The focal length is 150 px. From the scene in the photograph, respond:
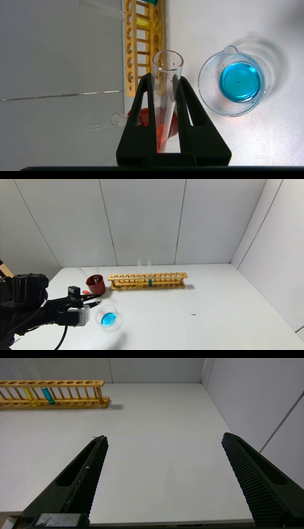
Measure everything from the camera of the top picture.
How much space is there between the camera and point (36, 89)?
0.391 meters

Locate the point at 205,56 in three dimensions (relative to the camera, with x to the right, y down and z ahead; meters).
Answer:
(0.099, -0.050, 0.275)

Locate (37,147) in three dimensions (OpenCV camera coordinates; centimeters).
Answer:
(-29.3, 16.6, 39.6)

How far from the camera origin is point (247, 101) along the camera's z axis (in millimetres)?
220

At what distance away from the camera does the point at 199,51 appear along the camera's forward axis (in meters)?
0.284

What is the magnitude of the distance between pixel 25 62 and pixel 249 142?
499 millimetres

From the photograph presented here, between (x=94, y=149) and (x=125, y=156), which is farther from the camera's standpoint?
(x=94, y=149)

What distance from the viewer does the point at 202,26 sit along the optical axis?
275 millimetres

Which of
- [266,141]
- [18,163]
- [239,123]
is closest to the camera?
[266,141]

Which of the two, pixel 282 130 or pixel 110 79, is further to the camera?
pixel 110 79

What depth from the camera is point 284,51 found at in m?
0.186

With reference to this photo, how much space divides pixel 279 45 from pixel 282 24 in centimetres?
2.5

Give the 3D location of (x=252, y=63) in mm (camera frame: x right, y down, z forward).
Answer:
(143, -30, 212)

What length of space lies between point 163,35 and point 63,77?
297 millimetres

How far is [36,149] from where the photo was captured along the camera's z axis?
1.295ft

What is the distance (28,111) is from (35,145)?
0.299ft

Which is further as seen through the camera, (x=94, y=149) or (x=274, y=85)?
(x=94, y=149)

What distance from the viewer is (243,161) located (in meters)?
0.232

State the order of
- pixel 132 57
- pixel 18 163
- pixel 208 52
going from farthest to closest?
pixel 18 163 > pixel 132 57 > pixel 208 52

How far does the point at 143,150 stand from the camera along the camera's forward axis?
0.070 metres

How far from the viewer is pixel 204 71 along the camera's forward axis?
0.269 metres

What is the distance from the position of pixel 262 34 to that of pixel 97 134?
483 millimetres

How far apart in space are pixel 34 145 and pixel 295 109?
0.533 meters
